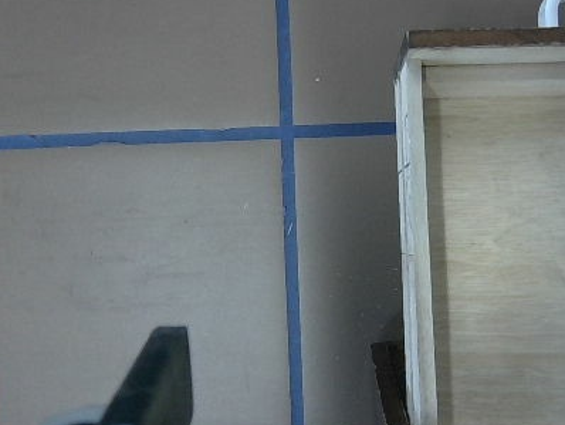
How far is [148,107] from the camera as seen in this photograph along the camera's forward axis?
0.50 metres

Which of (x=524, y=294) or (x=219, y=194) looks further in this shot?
(x=219, y=194)

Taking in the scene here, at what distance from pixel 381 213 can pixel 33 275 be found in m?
0.27

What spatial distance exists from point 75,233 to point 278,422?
0.687 feet

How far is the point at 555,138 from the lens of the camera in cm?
38.1

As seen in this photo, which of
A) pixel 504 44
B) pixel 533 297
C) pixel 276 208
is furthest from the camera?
pixel 276 208

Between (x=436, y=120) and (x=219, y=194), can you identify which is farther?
(x=219, y=194)

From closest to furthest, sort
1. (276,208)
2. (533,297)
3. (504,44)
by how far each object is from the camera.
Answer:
(504,44) < (533,297) < (276,208)

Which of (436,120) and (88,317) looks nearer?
(436,120)

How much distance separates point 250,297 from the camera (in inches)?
20.07

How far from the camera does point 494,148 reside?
0.38 metres

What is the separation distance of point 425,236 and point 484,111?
0.319 ft

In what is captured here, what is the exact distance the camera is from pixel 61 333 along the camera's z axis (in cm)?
52.3

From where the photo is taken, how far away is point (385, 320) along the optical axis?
1.654 feet

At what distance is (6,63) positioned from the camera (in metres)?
0.50

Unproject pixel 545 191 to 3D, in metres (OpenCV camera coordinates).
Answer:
(0.155, -0.012, 0.380)

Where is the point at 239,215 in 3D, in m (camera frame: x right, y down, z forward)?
(-0.032, 0.002, 0.503)

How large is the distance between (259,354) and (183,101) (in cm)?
19.8

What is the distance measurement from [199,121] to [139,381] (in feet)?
1.27

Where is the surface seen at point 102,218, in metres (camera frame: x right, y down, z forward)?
(-0.133, 0.004, 0.511)

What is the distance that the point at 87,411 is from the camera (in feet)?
1.73

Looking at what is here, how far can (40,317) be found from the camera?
1.716 feet

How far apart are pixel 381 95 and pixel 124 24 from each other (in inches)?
7.73
